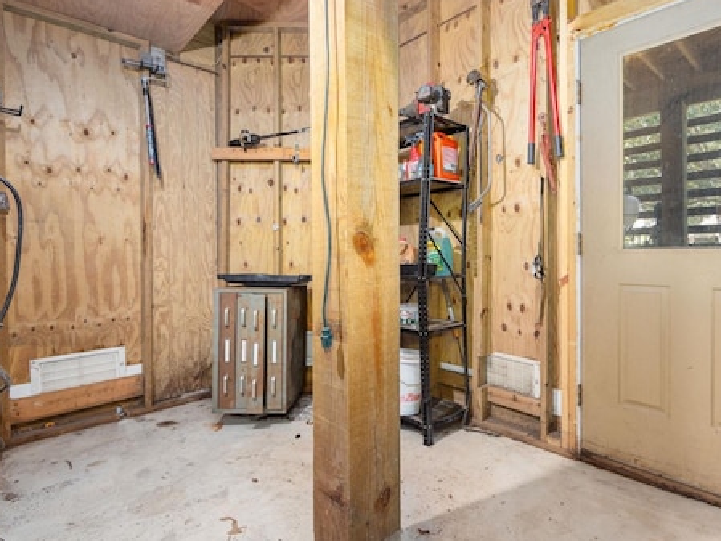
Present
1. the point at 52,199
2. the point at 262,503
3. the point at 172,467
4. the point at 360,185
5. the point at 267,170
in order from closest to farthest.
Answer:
1. the point at 360,185
2. the point at 262,503
3. the point at 172,467
4. the point at 52,199
5. the point at 267,170

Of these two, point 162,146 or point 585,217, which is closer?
point 585,217

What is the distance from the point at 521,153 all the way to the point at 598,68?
58 centimetres

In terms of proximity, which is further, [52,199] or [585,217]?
[52,199]

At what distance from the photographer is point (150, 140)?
9.82 ft

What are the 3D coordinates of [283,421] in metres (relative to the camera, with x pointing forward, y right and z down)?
(2.71, -0.44, 0.90)

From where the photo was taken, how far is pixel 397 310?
135 centimetres

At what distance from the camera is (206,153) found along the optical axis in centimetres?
325

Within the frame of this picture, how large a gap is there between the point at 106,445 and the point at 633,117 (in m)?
3.13

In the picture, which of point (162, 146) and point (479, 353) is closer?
point (479, 353)

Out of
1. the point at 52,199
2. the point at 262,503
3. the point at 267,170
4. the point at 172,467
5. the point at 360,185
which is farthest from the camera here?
the point at 267,170

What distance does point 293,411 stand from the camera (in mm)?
2851

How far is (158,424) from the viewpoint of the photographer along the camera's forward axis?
280cm

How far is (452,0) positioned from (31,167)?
2.71 metres

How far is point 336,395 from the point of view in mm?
1262

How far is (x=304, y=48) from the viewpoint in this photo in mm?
3244

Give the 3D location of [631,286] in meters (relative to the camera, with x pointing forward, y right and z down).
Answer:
(1.79, 1.24, 0.07)

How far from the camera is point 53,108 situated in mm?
2741

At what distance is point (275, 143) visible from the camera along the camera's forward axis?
3301 mm

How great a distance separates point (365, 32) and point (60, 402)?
2.76 m

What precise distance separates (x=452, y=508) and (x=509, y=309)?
114cm

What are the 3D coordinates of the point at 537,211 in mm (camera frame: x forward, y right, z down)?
(2229, 981, -328)

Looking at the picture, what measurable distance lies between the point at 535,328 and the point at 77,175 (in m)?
2.86
